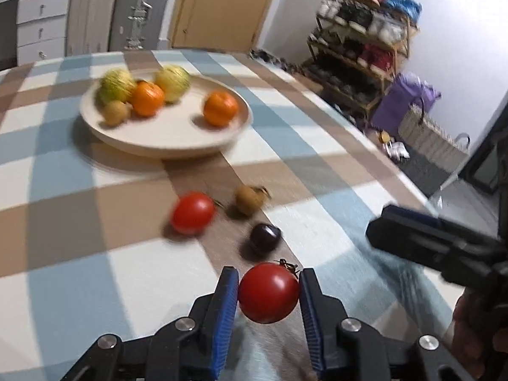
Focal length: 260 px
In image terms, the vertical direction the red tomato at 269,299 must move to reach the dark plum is up.
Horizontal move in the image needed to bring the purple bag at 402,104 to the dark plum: left.
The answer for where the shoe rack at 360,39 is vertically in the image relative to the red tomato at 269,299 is up.
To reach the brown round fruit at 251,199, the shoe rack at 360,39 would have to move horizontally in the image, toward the left.
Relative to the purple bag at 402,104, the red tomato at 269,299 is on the left in the image.
